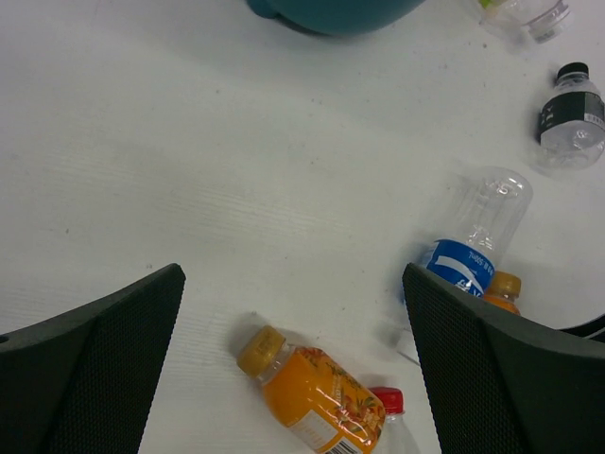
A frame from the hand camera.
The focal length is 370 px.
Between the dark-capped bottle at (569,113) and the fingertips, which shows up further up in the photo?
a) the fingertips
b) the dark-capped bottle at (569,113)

b

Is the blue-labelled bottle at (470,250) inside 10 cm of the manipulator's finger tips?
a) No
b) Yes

a

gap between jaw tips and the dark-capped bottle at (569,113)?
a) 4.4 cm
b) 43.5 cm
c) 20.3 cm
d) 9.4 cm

b

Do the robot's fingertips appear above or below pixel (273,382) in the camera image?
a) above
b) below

a

